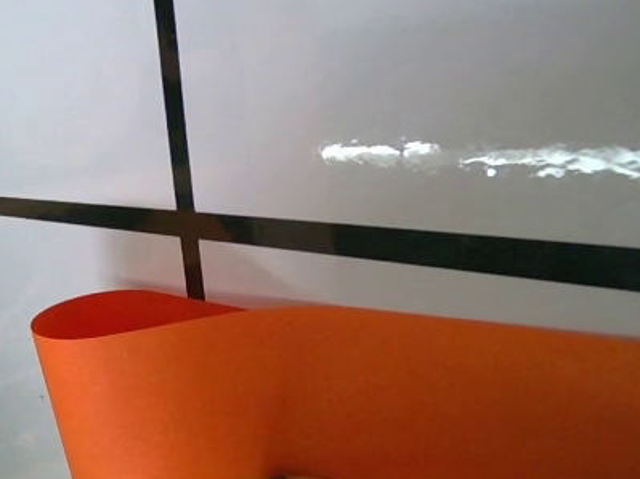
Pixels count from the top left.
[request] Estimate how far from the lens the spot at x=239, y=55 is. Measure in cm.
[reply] 7.9
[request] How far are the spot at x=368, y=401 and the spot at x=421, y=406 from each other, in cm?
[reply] 0.7
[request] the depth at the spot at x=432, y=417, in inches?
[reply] 2.8
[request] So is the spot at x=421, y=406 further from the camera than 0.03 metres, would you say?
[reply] Yes
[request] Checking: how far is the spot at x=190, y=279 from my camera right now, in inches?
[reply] 3.7
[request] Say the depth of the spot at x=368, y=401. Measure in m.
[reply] 0.077
